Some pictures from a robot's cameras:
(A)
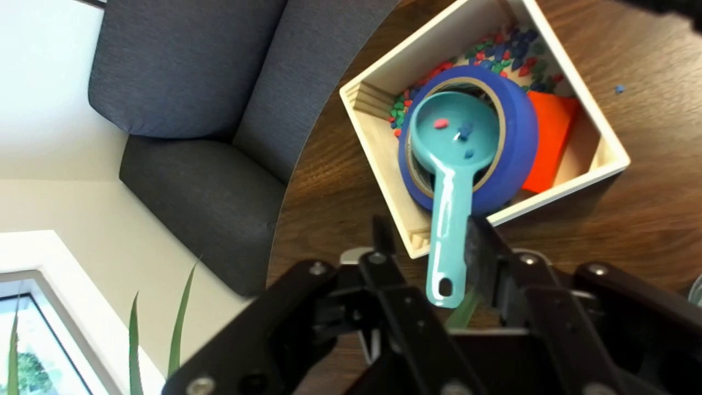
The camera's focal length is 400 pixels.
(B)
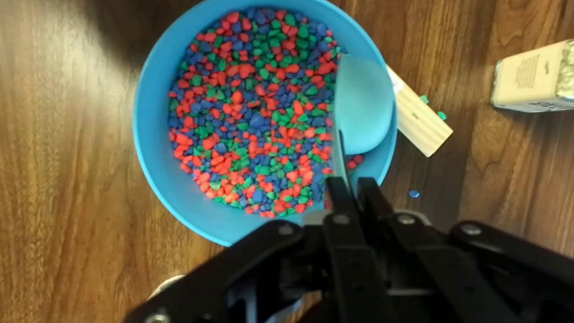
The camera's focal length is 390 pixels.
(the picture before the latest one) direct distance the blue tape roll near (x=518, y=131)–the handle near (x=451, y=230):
6.9 cm
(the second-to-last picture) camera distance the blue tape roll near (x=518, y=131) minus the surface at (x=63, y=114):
-100.8 cm
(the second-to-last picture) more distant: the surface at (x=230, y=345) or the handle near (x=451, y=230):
the handle near (x=451, y=230)
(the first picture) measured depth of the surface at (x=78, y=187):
135.8 cm
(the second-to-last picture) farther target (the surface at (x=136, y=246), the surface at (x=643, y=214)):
the surface at (x=136, y=246)
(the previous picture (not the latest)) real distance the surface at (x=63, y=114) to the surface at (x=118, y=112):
21.7 cm
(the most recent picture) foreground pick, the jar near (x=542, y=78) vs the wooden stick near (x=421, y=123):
the jar
